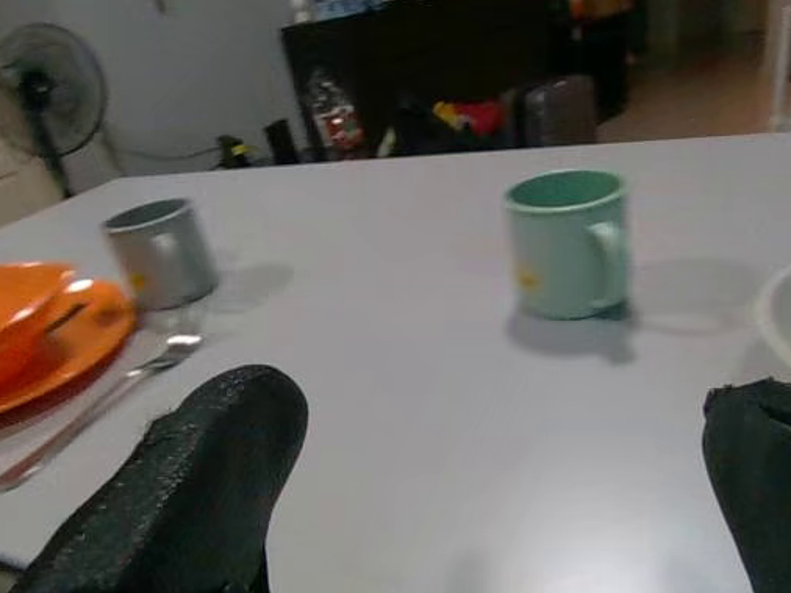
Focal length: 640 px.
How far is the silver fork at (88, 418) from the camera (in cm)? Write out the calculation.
True size ≈ 17.8 cm
Opposite edges: (7, 490), (197, 325)
Apparent size = √((197 − 7)² + (490 − 325)²) = 252 px
Distance from the camera = focal length × true size / apparent size = 640 × 17.8 / 252 = 45.2 cm
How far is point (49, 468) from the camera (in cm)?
38.5
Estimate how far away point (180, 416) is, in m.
0.077
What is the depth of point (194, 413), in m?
0.077
